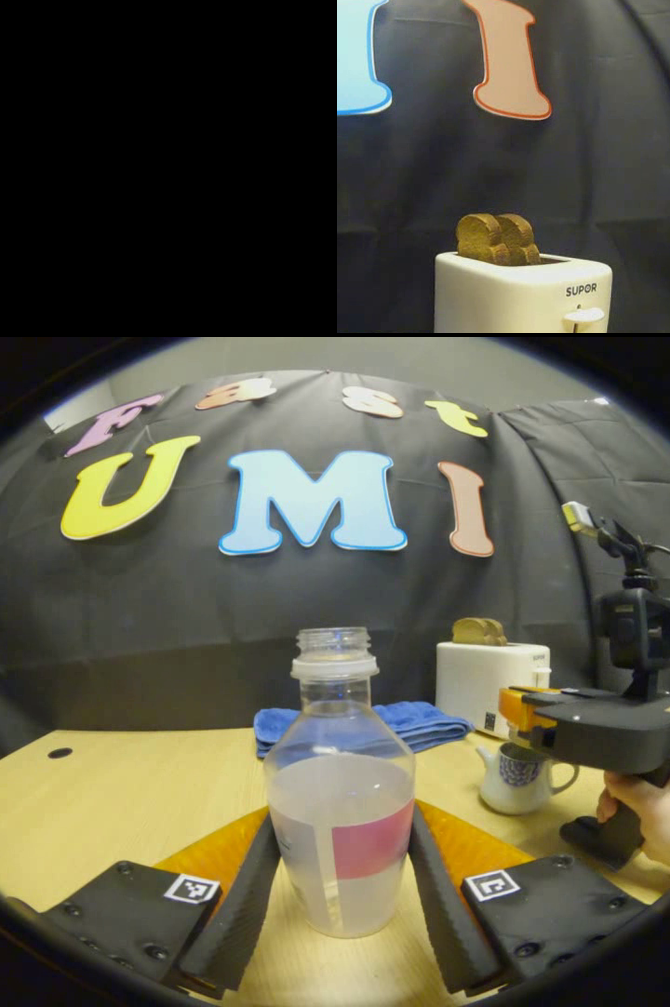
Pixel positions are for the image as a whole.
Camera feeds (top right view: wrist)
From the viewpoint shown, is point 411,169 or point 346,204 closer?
point 346,204

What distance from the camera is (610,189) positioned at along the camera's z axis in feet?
1.888

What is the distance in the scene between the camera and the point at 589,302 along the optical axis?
0.242m

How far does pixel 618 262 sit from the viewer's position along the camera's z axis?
536 millimetres

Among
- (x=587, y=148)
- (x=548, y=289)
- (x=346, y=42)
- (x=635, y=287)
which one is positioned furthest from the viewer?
(x=587, y=148)

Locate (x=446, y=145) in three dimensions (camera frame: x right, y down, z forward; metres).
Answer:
(-0.082, -0.035, 0.470)

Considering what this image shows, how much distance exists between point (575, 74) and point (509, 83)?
17.4 centimetres

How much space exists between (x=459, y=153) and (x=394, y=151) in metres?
0.097

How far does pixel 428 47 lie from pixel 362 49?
0.107m

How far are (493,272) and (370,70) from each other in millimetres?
369

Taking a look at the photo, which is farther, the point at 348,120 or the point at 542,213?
the point at 542,213

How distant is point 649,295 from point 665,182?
22.3cm

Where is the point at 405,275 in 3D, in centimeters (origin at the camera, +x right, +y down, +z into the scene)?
(-13.1, 16.8, 40.0)

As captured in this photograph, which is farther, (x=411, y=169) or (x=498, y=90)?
(x=498, y=90)

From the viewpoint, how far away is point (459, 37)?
53.5 centimetres

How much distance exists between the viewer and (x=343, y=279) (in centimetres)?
35.8

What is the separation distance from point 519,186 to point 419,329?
0.291 m

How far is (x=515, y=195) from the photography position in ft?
1.671

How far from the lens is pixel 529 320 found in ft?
0.721

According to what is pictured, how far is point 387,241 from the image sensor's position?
1.305 ft

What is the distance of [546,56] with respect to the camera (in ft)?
2.047

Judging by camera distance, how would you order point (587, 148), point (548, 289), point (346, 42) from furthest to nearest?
point (587, 148) → point (346, 42) → point (548, 289)

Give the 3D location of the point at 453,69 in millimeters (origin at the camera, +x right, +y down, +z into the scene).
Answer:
(-69, -182, 510)
